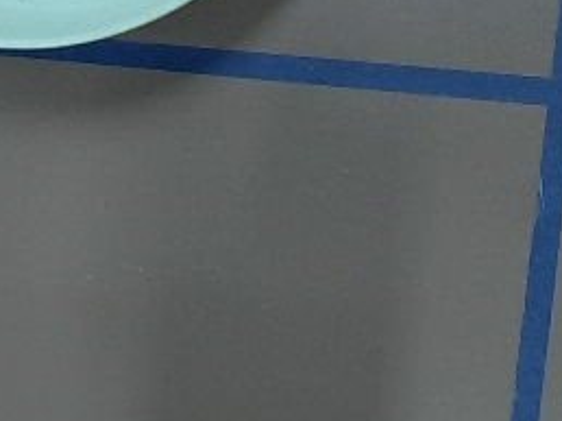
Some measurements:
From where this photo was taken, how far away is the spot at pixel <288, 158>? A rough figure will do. about 38 centimetres
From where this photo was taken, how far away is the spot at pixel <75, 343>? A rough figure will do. about 38 centimetres
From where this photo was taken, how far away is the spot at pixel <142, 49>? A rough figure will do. about 39 centimetres
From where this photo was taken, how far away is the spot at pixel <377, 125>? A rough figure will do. about 37 centimetres
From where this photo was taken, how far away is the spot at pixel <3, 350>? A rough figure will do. about 39 centimetres
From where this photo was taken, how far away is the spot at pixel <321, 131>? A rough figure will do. about 37 centimetres
